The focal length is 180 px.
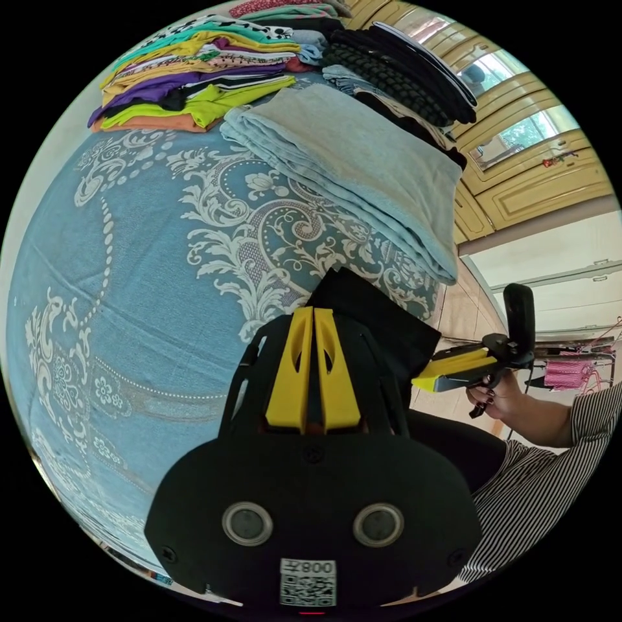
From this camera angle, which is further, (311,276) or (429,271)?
(429,271)

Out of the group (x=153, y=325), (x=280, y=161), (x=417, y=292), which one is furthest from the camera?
(x=417, y=292)

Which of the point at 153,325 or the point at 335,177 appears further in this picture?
the point at 335,177

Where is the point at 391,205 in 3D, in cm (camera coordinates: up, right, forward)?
(20.6, 14.7, 28.6)

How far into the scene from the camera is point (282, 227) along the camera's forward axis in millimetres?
281

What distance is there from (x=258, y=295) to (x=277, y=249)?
80mm

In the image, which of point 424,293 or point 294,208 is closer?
point 294,208

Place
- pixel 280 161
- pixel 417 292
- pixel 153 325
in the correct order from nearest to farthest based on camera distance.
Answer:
pixel 153 325
pixel 280 161
pixel 417 292

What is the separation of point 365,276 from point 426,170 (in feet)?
1.433

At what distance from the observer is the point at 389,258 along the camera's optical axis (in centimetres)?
34.1

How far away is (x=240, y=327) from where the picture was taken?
254 mm

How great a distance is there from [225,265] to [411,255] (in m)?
0.366

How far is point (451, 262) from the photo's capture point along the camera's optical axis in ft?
1.103

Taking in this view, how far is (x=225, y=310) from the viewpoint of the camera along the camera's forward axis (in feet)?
0.815

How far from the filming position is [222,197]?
251 mm

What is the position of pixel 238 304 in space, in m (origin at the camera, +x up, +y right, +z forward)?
(0.018, -0.110, 0.255)

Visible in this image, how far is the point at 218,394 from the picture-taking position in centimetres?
23.7

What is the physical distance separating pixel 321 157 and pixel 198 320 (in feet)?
1.066

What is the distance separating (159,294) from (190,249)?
0.272 ft

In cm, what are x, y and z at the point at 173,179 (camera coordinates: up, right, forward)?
(25.4, -26.0, 22.0)

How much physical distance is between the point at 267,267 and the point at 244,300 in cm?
6.1

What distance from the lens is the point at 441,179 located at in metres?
0.402

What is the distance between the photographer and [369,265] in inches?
12.79
